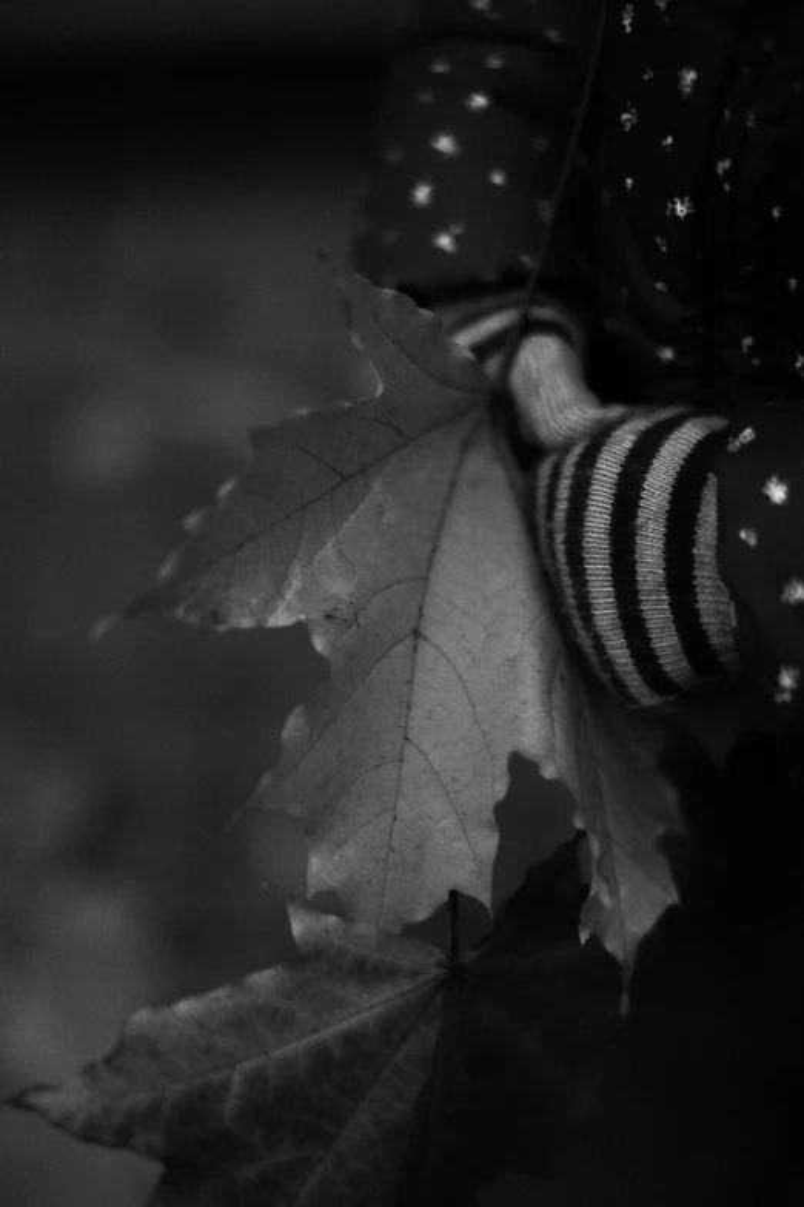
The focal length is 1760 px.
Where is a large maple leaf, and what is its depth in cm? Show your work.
Location: (418, 642)
Endpoints: (339, 281), (621, 956)
Apparent size = √((621 − 339)² + (956 − 281)²) = 732 px
True size ≈ 18.1 cm
Distance = focal length × true size ÷ apparent size = 1760 × 18.1 ÷ 732 = 43.5 cm
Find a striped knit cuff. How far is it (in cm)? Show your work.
Location: (638, 554)
Endpoints: (626, 421), (653, 702)
Apparent size = √((653 − 626)² + (702 − 421)²) = 282 px
True size ≈ 7.0 cm
Distance = focal length × true size ÷ apparent size = 1760 × 7.0 ÷ 282 = 43.7 cm
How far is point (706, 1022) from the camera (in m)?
0.48
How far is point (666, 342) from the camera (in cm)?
49.9
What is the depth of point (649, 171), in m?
0.47
